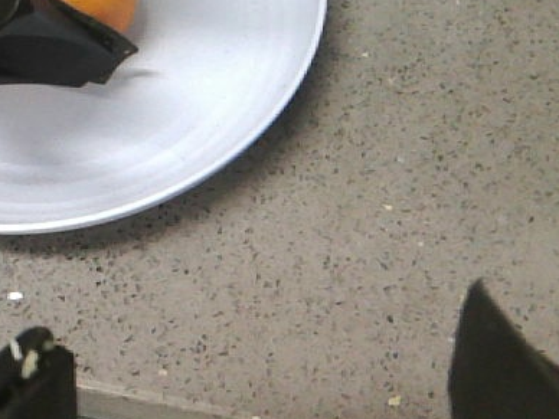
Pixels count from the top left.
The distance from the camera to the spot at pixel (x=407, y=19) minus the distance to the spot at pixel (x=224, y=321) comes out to 2.5 inches.
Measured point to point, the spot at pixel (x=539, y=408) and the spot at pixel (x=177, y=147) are 8.1 inches apart.
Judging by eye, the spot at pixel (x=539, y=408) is 3.5 inches from the camera.
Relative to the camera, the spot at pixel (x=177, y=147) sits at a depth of 10.9 inches.
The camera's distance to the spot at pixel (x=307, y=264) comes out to 10.5 inches.
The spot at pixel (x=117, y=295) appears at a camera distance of 10.1 inches.
